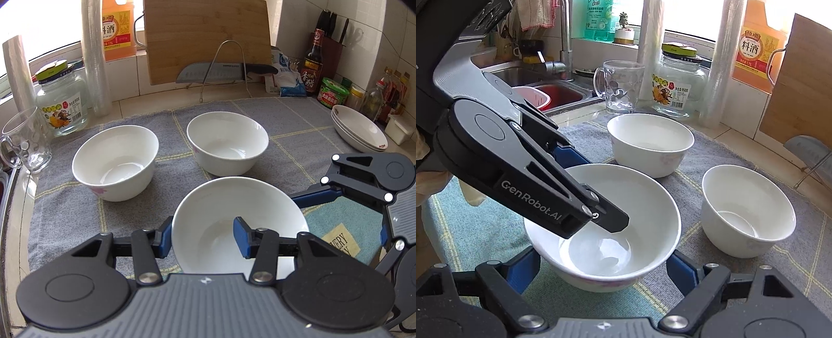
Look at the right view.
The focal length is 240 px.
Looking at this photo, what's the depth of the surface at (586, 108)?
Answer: 48.8 cm.
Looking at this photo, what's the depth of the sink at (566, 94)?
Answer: 60.0 cm.
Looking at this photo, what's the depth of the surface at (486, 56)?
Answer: 82.3 cm.
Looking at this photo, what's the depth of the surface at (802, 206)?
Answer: 30.9 cm.
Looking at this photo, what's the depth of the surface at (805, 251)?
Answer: 23.7 cm.
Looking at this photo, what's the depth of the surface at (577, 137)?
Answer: 38.3 cm.
